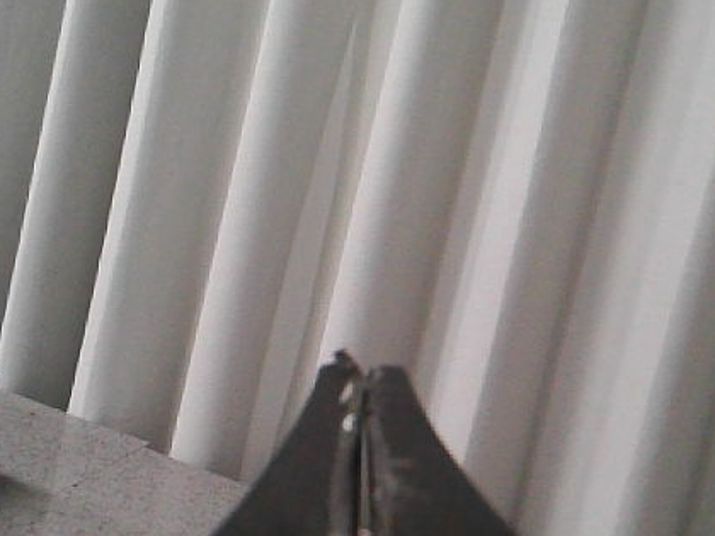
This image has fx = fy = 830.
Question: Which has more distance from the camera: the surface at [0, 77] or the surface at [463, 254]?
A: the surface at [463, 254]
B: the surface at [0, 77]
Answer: B

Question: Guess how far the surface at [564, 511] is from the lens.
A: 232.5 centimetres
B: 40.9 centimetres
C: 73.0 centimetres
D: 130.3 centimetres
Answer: C

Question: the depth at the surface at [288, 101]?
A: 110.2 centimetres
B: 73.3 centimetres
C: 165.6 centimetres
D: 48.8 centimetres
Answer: B

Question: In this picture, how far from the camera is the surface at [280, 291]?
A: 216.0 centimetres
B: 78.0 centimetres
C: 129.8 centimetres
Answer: B

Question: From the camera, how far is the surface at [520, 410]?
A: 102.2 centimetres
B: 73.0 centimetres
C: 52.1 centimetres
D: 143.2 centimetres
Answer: B

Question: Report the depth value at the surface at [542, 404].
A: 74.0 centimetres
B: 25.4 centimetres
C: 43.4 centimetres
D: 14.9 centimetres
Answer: A

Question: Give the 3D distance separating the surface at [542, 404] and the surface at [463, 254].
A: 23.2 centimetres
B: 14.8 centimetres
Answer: B

